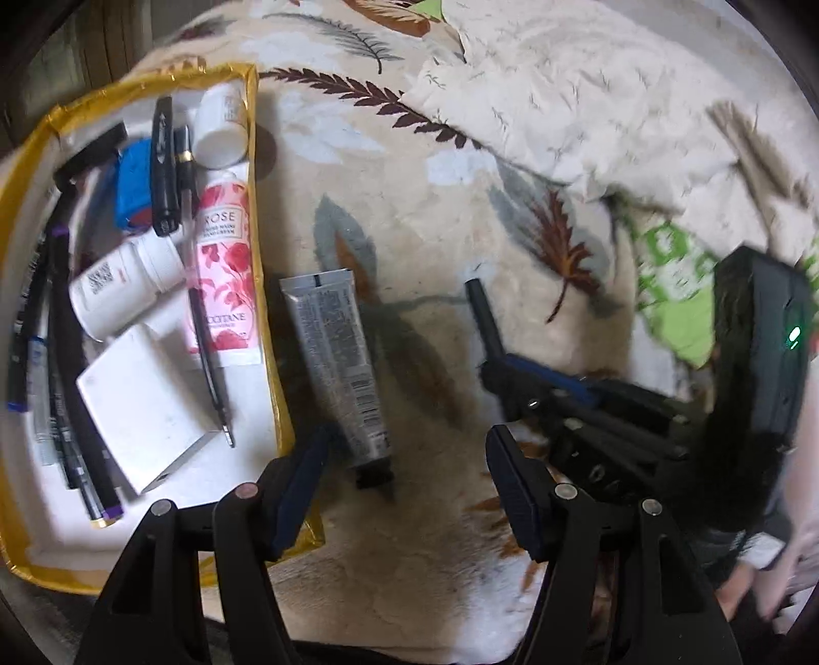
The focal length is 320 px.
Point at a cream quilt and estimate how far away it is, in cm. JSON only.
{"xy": [589, 103], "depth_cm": 19.4}
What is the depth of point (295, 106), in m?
0.175
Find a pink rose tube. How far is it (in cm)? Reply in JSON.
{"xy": [223, 276], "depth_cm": 12.3}
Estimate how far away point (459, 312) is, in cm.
17.2
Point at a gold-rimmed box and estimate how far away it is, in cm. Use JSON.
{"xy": [272, 358], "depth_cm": 10.7}
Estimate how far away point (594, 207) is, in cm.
25.3
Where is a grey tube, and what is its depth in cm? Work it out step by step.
Location: (338, 353)
Edges: (312, 386), (373, 373)
Apparent size = sqrt((373 - 312)^2 + (386 - 373)^2) = 62 px
Physical size: about 2.7 cm
Depth = focal length * physical size / apparent size = 320 * 2.7 / 62 = 13.9 cm
